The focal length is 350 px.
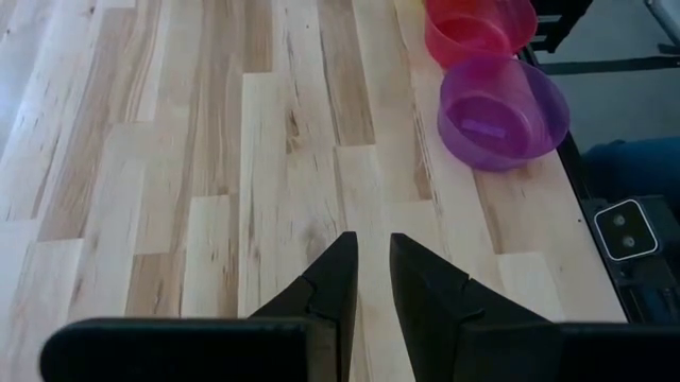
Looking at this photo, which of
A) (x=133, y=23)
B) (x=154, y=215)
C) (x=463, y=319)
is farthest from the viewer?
(x=133, y=23)

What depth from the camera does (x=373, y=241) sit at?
0.304 meters

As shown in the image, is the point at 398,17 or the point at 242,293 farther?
the point at 398,17

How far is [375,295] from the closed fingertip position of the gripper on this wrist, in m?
0.187

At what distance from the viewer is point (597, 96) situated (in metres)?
0.418

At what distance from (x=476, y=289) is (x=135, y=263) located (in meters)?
0.302

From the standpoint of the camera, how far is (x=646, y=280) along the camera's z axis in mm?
274

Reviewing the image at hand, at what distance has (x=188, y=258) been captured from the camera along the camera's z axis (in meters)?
0.292

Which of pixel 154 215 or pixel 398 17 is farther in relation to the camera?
pixel 398 17

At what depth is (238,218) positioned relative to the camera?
0.309 meters

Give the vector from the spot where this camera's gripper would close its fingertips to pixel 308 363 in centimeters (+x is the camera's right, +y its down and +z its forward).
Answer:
(-1.4, -0.1, -7.4)

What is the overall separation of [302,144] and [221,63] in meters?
0.144

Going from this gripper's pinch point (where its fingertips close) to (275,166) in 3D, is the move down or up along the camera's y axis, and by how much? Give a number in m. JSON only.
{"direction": "up", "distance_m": 0.047}

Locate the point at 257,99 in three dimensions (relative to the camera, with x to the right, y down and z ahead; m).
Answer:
(-0.091, -0.102, 0.364)

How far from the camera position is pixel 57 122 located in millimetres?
345

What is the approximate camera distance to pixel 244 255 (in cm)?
29.5

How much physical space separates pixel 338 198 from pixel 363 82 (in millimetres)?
144

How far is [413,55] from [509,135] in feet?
0.465

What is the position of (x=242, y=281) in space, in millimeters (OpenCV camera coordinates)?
(-83, 72, 286)

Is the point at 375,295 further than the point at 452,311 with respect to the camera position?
Yes

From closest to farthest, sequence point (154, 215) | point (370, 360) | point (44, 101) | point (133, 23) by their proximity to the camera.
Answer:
1. point (370, 360)
2. point (154, 215)
3. point (44, 101)
4. point (133, 23)

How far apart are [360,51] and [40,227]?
360 millimetres

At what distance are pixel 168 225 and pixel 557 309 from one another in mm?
341

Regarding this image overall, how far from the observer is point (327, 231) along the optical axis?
306mm

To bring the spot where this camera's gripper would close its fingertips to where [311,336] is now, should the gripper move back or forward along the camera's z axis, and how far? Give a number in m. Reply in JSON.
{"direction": "back", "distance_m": 0.073}

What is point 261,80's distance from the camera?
37.6 centimetres

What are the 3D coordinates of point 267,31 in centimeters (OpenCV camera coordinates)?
(-9.0, -19.5, 40.7)
